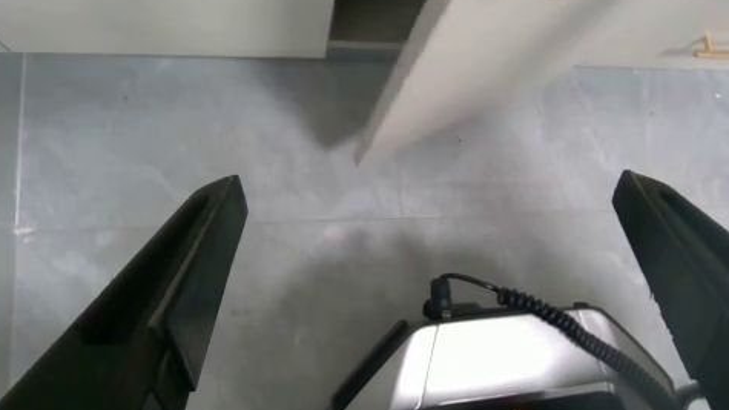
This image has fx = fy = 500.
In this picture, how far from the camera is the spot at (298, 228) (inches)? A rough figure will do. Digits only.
31

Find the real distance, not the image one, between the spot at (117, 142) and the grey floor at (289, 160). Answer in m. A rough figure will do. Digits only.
0.25

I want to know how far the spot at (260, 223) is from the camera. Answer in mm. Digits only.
782

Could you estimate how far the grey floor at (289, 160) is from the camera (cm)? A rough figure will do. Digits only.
80

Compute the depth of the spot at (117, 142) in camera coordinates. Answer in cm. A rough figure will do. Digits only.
77

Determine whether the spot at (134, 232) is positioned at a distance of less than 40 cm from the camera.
nope

